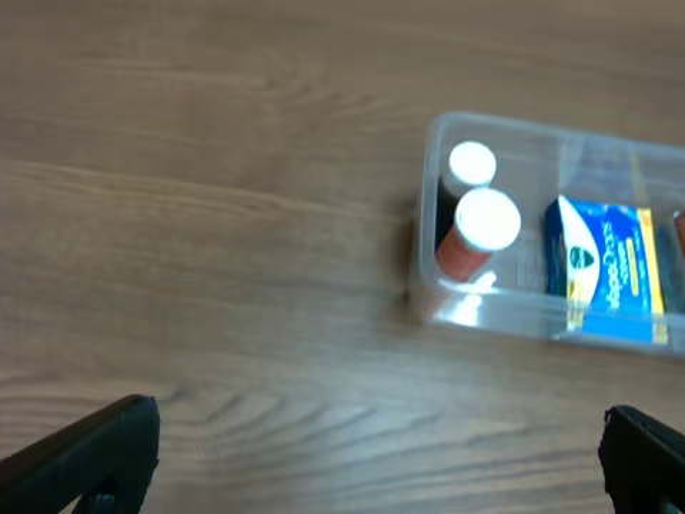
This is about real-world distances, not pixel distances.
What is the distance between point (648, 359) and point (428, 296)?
8.28 inches

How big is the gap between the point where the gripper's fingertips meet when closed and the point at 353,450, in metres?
0.24

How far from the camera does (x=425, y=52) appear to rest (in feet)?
1.54

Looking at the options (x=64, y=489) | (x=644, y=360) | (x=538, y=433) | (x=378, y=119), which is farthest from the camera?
(x=378, y=119)

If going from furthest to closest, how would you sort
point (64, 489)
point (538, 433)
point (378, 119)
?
point (378, 119) > point (538, 433) > point (64, 489)

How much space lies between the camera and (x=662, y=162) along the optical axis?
0.31 metres

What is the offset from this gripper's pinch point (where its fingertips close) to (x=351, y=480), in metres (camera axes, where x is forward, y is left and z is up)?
(0.213, 0.000, -0.115)

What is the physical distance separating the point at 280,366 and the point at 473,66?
0.35 m

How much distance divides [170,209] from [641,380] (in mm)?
397

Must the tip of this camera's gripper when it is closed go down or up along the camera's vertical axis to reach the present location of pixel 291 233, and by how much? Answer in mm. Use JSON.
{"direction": "up", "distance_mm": 53}

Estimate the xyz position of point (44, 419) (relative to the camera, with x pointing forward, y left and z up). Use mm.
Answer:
(313, 192, -105)

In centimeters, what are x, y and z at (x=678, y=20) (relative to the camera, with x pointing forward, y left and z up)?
(52.3, -40.4, 28.4)

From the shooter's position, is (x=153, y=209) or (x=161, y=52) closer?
(x=153, y=209)

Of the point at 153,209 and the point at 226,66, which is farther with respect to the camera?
the point at 226,66

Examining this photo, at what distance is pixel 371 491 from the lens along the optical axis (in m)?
0.31

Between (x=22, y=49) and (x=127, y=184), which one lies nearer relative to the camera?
(x=127, y=184)

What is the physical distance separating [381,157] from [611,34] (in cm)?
33.0

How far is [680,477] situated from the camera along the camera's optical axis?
0.07 metres

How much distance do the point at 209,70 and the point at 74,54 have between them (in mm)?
118

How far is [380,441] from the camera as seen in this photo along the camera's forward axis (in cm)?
31.8

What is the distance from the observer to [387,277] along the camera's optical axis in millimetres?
367

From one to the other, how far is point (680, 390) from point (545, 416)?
0.12 meters

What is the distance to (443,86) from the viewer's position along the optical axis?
1.483 feet

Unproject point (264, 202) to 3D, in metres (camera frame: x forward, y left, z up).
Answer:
(0.387, 0.063, 0.045)

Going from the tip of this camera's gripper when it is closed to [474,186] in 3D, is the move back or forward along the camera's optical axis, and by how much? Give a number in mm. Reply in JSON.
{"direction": "forward", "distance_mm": 177}

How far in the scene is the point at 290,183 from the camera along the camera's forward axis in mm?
395

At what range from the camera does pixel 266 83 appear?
0.44m
